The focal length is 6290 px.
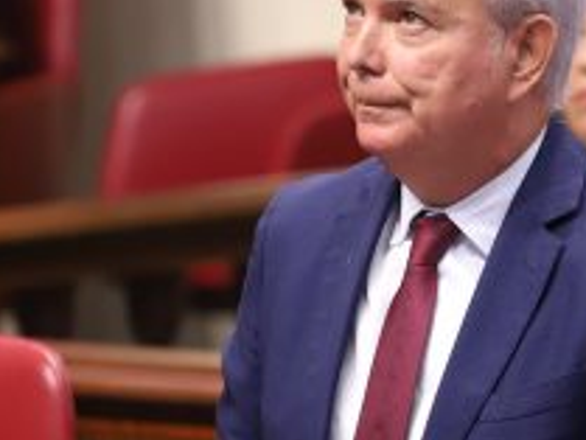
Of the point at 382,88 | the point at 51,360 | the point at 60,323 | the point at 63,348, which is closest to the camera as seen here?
the point at 382,88

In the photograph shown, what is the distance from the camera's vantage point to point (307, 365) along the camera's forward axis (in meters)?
4.62

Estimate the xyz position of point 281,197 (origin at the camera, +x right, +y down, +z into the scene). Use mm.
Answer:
(-9, -17, 4833)

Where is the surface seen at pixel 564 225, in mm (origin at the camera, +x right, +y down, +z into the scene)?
(195, 4, 4521)

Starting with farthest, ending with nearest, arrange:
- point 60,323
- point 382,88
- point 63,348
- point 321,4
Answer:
point 321,4, point 60,323, point 63,348, point 382,88

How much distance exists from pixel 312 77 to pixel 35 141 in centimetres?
142

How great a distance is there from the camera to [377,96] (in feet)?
14.5

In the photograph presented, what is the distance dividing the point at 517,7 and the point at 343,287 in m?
0.31

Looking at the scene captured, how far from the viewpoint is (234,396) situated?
485 cm

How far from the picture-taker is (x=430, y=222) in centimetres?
462

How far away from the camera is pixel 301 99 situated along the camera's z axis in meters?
11.0

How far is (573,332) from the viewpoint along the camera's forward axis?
442 centimetres

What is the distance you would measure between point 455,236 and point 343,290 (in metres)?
0.10

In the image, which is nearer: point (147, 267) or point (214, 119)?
point (147, 267)

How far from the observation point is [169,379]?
652 centimetres

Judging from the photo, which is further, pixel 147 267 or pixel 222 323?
pixel 222 323

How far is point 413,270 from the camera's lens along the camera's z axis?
4601 mm

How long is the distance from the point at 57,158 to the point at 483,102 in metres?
8.04

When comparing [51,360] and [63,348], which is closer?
[51,360]

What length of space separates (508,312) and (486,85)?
0.17 m

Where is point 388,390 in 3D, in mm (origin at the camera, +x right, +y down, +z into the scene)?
(69, 124, 4545)

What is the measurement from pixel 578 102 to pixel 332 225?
2925mm

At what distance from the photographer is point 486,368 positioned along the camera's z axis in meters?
4.45
